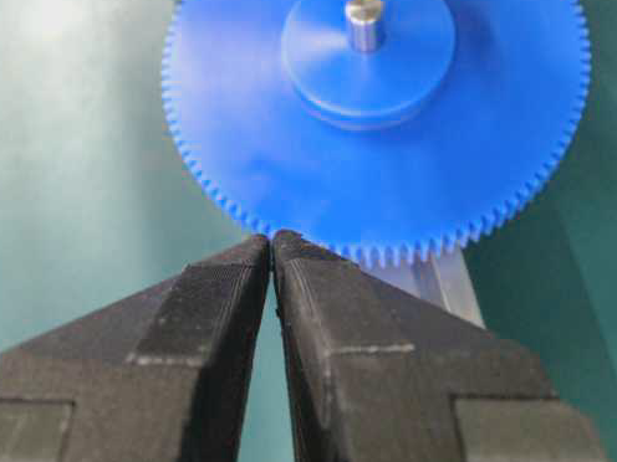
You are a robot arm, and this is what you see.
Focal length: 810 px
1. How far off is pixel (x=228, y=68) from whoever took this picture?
29 cm.
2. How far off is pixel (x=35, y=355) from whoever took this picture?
8 cm.
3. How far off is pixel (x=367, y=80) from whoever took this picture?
27 cm.
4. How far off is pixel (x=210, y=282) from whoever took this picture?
12 cm.
